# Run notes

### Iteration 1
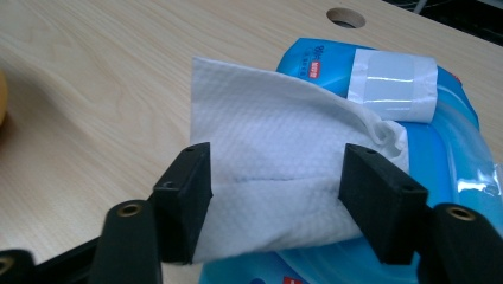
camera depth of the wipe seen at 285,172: 9.9 cm

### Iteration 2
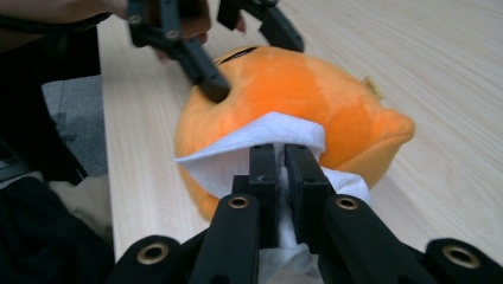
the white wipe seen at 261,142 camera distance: 10.0 cm
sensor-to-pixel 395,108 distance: 24.2 cm
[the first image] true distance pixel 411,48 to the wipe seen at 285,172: 28.1 cm

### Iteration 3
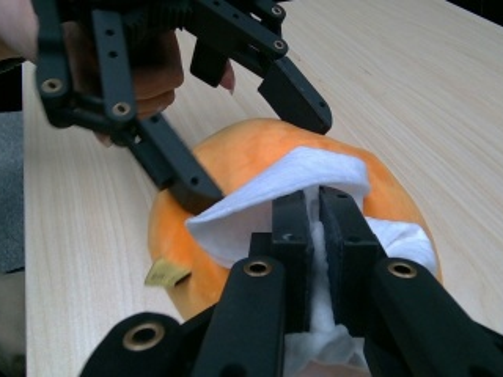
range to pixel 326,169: 10.7 cm
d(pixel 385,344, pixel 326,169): 5.6 cm

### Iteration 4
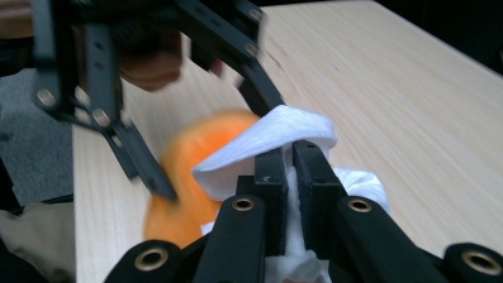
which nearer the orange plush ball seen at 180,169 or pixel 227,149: pixel 227,149
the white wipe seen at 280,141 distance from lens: 10.1 cm

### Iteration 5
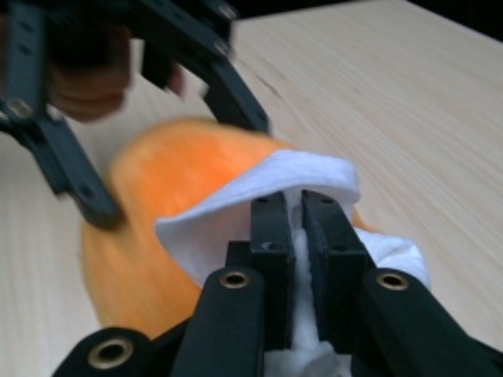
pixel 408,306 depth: 6.2 cm
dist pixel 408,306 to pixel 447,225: 22.3 cm
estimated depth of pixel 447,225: 25.6 cm

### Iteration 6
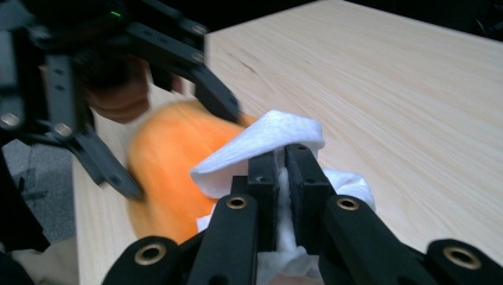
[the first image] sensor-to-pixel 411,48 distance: 28.9 cm
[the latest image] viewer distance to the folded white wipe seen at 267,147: 9.7 cm
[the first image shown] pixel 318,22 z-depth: 30.9 cm
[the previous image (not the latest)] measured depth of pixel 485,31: 137.1 cm
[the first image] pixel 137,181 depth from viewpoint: 17.2 cm
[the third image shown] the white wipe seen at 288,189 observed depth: 9.8 cm
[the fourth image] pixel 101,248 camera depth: 20.4 cm
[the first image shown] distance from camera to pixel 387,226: 6.9 cm
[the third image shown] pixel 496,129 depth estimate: 30.2 cm
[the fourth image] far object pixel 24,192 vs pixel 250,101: pixel 24,192
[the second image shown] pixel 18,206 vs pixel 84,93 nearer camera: pixel 18,206
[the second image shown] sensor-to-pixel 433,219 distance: 17.4 cm
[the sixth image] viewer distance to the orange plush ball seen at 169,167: 11.2 cm
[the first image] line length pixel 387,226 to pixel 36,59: 30.4 cm
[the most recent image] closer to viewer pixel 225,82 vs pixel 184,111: pixel 184,111
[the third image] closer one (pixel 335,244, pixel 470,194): pixel 335,244
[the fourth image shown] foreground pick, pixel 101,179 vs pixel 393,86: pixel 101,179
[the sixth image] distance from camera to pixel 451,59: 36.3 cm
